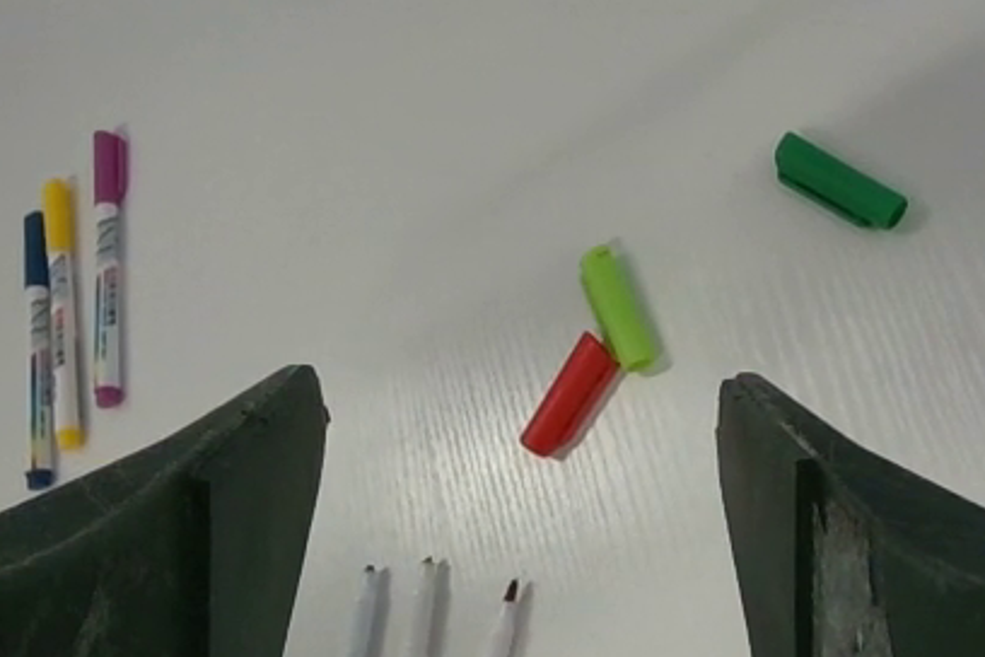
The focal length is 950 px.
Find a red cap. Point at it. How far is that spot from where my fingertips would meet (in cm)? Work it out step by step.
Where the fingertips would meet: pixel (537, 385), depth ~ 14.9 cm
Red cap: pixel (570, 394), depth ~ 30.1 cm
Ahead = object depth - fingertip depth = 30.1 - 14.9 = 15.2 cm
Right of the fingertips ~ 0.8 cm
Down from the fingertips ~ 2.0 cm
Straight-line distance = sqrt(ahead**2 + right**2 + down**2) = sqrt(15.2**2 + 0.8**2 + 2.0**2) = 15.4 cm
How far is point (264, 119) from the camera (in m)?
0.42
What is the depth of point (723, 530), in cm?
27.4
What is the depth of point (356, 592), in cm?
32.9
